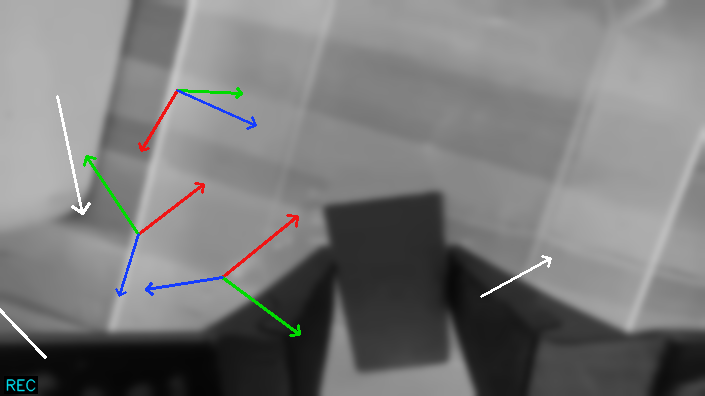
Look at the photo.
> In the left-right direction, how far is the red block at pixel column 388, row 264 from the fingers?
left 0.003 meters
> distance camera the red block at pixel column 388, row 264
0.091 meters
